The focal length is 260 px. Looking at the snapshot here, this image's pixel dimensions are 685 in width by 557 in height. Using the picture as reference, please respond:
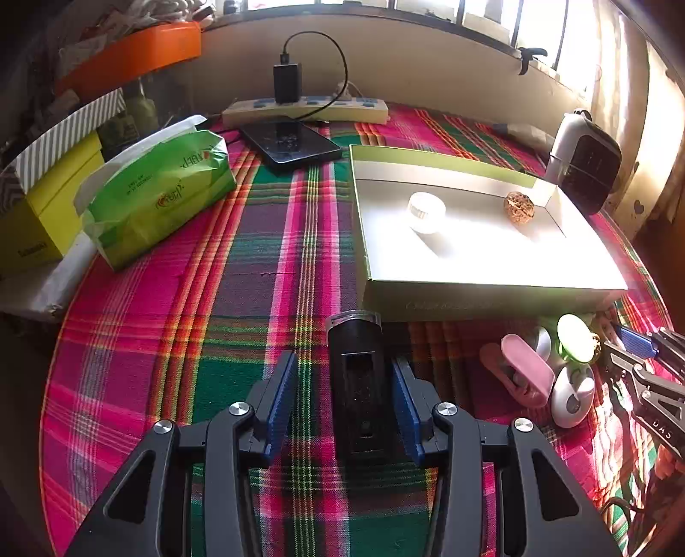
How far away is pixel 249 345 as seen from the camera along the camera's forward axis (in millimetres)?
131

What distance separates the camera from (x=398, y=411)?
0.302ft

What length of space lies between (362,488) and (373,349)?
6.5cm

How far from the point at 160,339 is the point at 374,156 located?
210 mm

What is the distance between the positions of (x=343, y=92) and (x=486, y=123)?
352 millimetres

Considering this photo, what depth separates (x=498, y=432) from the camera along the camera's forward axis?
68 mm

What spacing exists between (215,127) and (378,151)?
301 mm

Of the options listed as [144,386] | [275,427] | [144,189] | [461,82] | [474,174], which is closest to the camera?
[275,427]

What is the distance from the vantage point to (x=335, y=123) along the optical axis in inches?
12.64

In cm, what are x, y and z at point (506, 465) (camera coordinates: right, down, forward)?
(5.2, 5.5, 5.7)

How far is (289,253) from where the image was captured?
0.553ft

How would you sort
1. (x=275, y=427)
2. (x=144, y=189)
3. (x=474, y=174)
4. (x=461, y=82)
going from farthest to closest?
(x=461, y=82) > (x=474, y=174) > (x=144, y=189) > (x=275, y=427)

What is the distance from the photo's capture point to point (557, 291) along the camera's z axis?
0.120 m

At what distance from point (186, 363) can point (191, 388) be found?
0.047 feet

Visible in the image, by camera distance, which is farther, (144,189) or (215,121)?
(215,121)

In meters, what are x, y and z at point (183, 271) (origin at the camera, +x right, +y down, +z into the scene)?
(-0.108, -0.014, 0.157)

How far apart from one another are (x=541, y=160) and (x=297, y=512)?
599mm

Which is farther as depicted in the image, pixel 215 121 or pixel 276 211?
pixel 215 121

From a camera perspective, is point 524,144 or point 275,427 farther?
point 524,144

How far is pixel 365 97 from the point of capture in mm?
423

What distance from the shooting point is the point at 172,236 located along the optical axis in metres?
0.175

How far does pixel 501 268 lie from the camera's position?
17.0cm

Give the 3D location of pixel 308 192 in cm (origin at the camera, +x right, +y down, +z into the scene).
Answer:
(-2.8, -8.2, 20.8)
